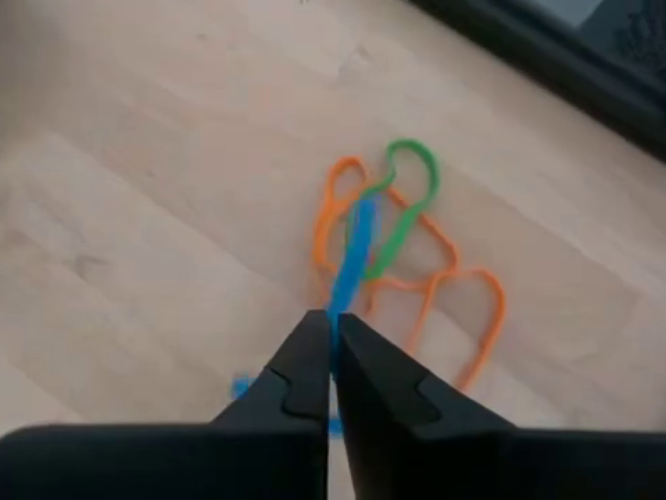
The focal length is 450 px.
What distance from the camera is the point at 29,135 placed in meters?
0.201

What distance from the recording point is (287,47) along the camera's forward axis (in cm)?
22.4

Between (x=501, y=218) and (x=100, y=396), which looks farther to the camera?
(x=501, y=218)

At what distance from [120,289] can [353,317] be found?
134 millimetres

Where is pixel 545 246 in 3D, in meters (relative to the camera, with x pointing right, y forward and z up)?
(0.099, 0.218, 0.002)

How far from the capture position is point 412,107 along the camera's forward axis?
0.737 ft

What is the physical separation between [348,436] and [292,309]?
113 mm

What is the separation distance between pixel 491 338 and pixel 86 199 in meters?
0.194

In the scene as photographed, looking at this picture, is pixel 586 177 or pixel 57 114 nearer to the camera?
pixel 57 114

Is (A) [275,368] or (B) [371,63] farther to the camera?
(B) [371,63]

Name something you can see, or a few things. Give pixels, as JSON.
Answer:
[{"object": "blue rubber band", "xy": [357, 243]}]

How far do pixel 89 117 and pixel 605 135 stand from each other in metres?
0.252

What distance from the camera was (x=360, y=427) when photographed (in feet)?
0.266

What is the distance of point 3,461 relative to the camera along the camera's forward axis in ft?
0.108

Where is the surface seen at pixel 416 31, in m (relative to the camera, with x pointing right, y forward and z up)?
(0.042, 0.233, 0.111)

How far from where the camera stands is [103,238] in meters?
0.196

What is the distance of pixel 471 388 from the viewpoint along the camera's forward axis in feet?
0.664

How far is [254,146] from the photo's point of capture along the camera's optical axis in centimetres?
21.2
